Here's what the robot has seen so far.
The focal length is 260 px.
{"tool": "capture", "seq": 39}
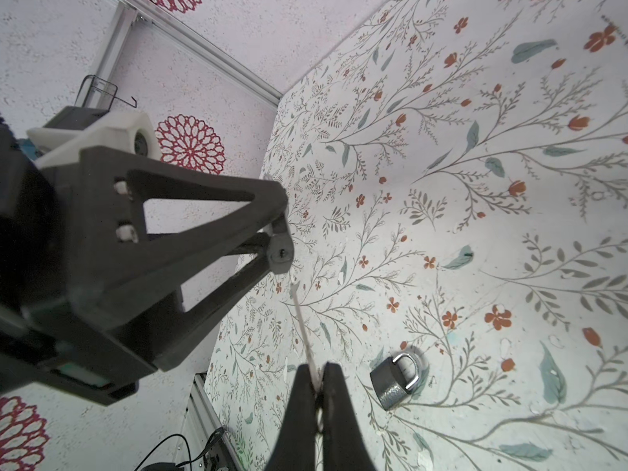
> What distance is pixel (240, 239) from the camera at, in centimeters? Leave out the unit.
10.9
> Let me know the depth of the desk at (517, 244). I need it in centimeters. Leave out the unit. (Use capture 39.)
19.2
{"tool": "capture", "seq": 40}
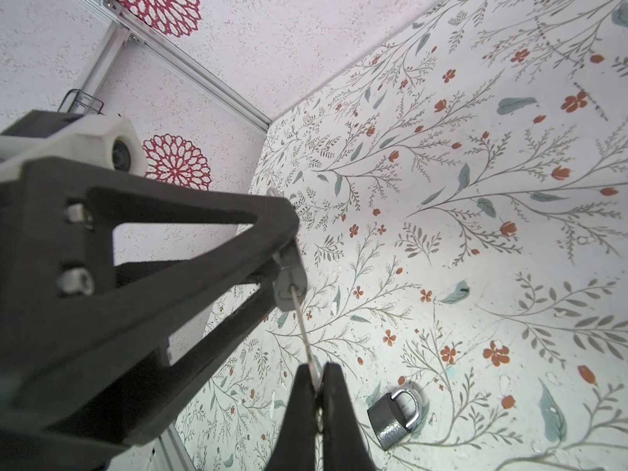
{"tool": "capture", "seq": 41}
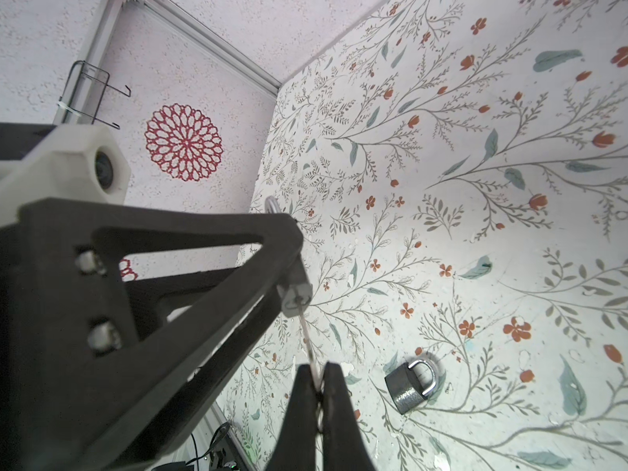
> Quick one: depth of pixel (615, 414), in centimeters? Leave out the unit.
15.1
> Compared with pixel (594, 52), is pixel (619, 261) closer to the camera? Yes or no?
yes
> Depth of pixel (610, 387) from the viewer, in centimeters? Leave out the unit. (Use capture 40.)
15.2
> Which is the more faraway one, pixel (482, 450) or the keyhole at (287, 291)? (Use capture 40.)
pixel (482, 450)
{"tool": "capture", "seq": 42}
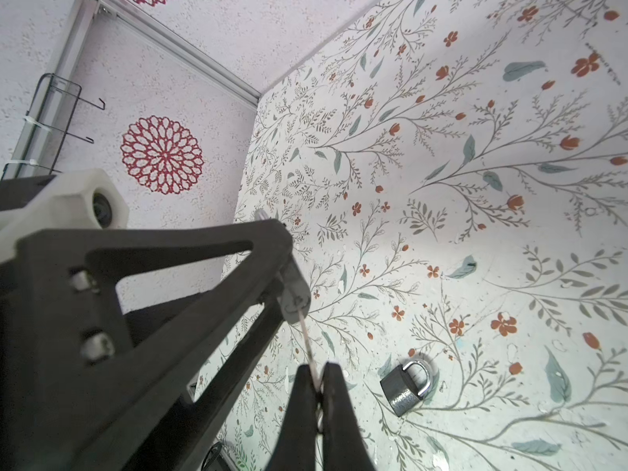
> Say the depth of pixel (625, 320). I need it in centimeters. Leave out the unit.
15.9
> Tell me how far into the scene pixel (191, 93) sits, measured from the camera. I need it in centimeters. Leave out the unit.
66.5
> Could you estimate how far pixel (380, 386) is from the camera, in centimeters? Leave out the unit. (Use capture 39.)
23.9
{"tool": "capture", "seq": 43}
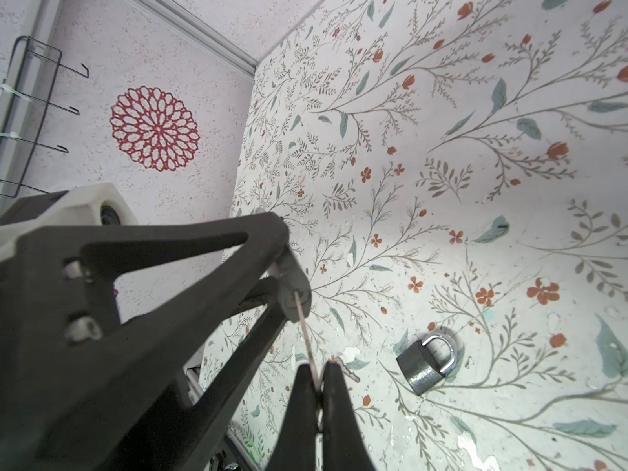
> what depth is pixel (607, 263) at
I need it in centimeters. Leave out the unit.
15.6
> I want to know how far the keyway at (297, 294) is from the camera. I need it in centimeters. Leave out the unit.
10.5
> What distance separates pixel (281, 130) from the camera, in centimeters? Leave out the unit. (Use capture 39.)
64.4
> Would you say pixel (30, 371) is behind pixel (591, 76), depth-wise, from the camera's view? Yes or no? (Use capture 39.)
no
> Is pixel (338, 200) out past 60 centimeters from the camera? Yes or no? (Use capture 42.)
no
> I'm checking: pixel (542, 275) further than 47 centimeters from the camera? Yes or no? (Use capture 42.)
no
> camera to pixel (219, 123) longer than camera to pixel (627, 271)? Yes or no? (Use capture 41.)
yes
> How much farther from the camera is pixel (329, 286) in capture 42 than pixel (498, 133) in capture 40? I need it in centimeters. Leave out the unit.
10.7
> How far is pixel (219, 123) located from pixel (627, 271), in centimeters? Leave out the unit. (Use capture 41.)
74.8
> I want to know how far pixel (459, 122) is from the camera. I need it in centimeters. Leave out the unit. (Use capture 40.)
28.4
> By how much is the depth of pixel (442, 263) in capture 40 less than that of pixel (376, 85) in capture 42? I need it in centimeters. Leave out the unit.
12.3
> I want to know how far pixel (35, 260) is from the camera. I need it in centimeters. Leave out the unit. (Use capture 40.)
6.0
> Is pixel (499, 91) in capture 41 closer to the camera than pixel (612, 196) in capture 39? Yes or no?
no
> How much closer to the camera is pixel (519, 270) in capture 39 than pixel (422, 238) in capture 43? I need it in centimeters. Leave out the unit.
6.2
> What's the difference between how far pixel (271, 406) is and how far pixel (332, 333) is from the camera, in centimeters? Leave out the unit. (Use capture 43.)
6.2
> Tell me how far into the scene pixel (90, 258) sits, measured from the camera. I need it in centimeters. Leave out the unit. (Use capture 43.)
8.4
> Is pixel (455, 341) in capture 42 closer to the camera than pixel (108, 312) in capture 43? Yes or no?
no
